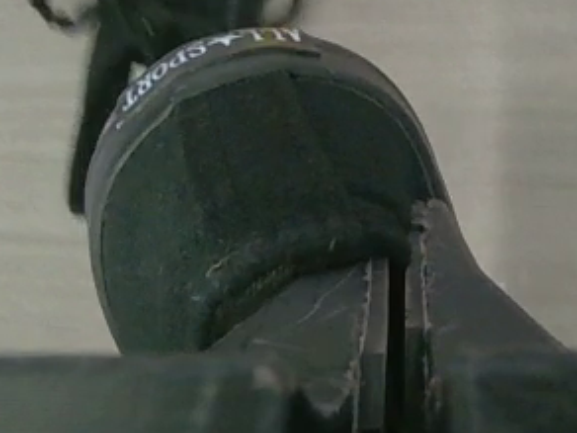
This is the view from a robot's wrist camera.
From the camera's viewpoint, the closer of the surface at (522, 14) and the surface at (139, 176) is the surface at (139, 176).
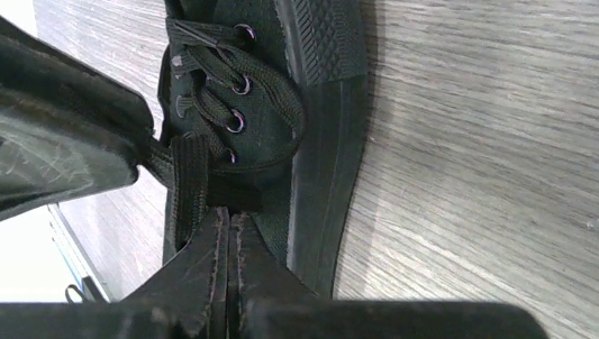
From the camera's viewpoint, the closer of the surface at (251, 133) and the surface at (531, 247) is the surface at (531, 247).
